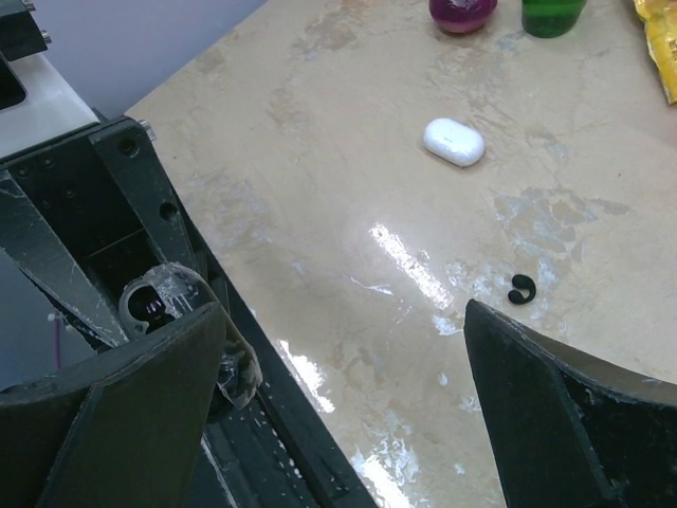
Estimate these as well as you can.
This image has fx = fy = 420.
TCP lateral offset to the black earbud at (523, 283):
15.7 centimetres to the right
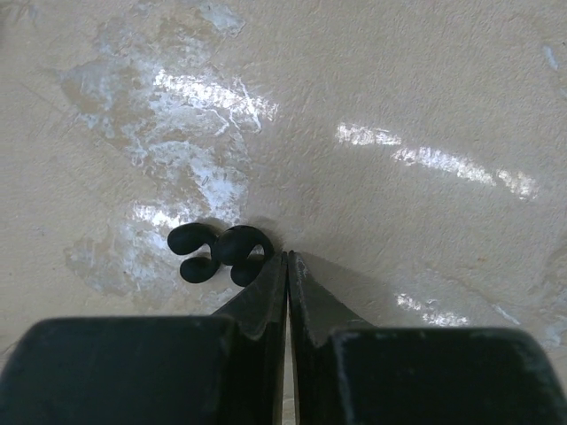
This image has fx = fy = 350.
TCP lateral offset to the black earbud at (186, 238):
4.3 centimetres to the left
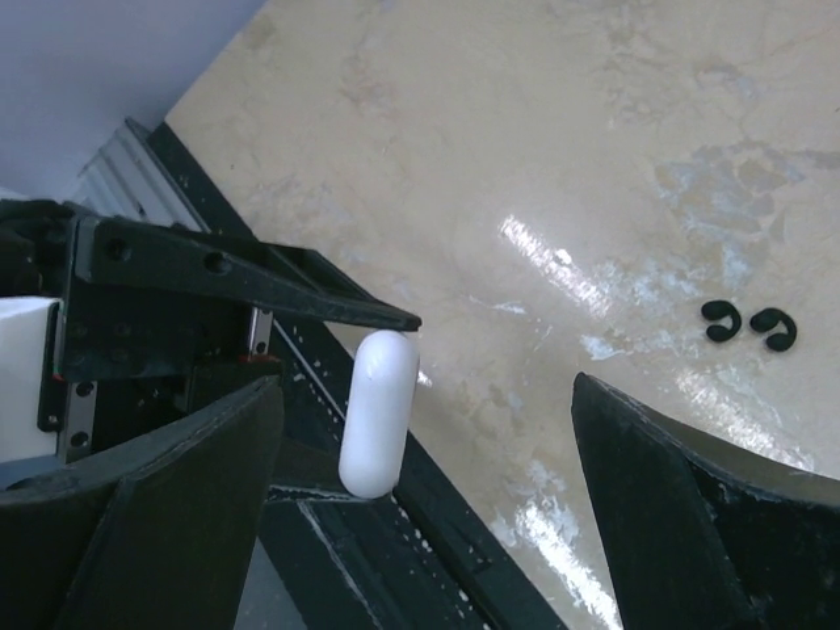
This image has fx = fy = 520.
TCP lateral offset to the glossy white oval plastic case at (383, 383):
1.6 centimetres to the left
